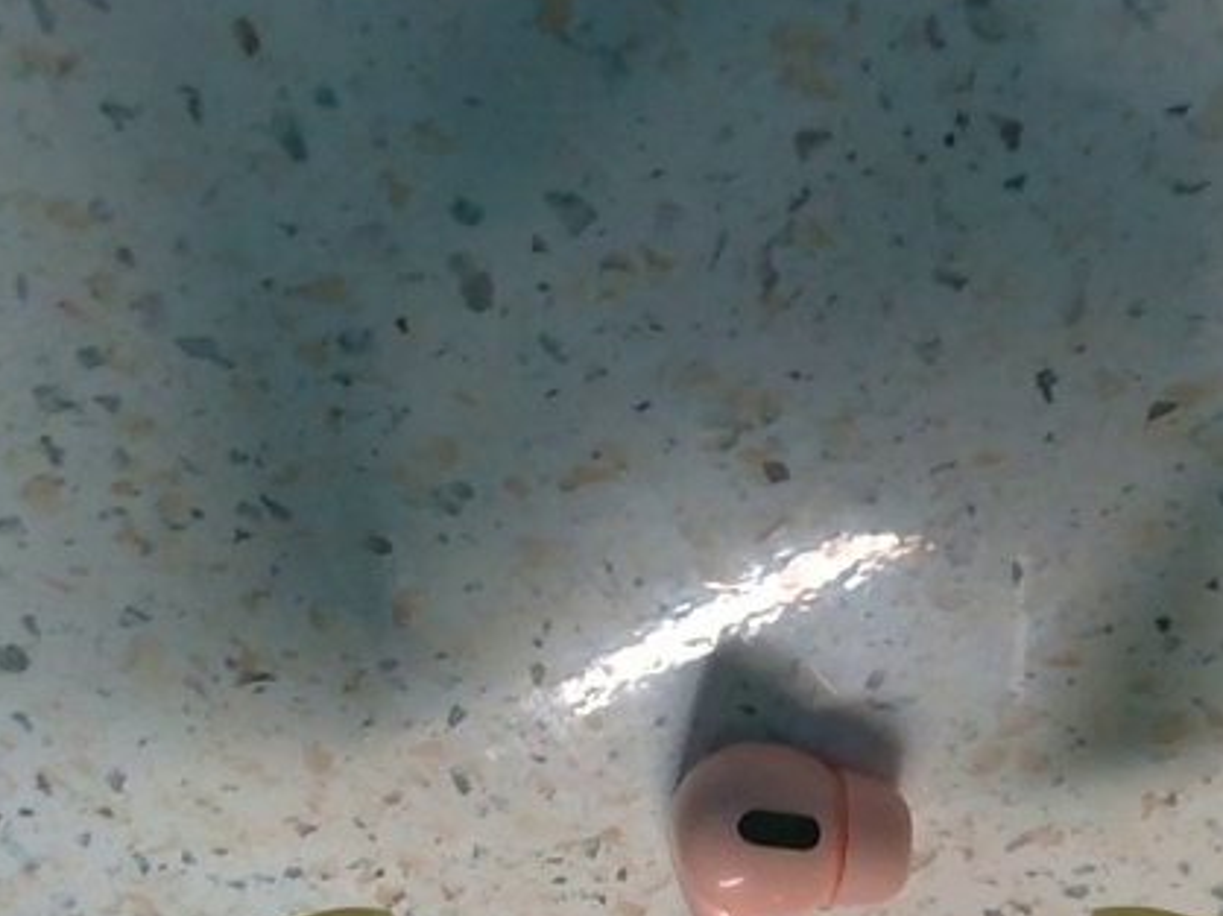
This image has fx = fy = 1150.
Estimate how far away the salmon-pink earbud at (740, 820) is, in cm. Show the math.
Physical size ≈ 1.6 cm
Edge pixels: (695, 771), (820, 906)
Apparent size = √((820 − 695)² + (906 − 771)²) = 184 px
Distance from the camera = focal length × physical size ÷ apparent size = 1150 × 1.6 ÷ 184 = 10.0 cm
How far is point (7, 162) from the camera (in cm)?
8.5
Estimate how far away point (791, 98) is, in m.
0.078
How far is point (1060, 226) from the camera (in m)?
0.081
